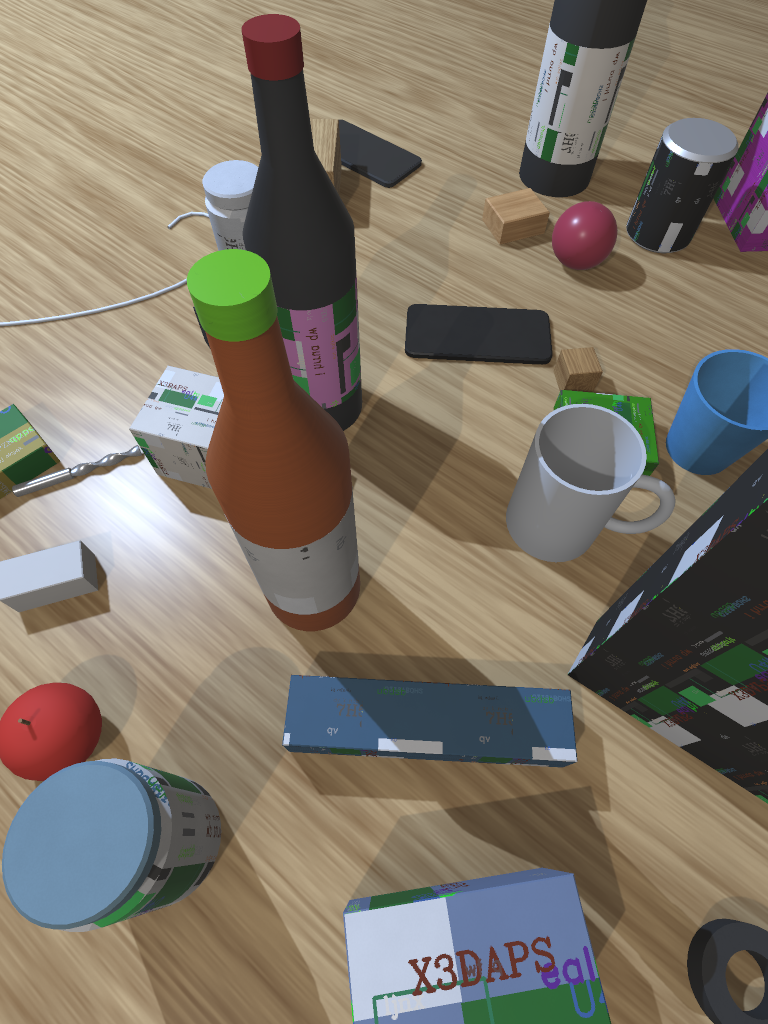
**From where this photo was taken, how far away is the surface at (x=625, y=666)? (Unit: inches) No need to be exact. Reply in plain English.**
The distance from the camera to the surface at (x=625, y=666) comes out to 15 inches.

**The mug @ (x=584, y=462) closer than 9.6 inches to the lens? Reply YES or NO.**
NO

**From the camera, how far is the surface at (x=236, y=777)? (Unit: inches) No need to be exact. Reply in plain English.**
The camera sees the surface at (x=236, y=777) at a depth of 16 inches.

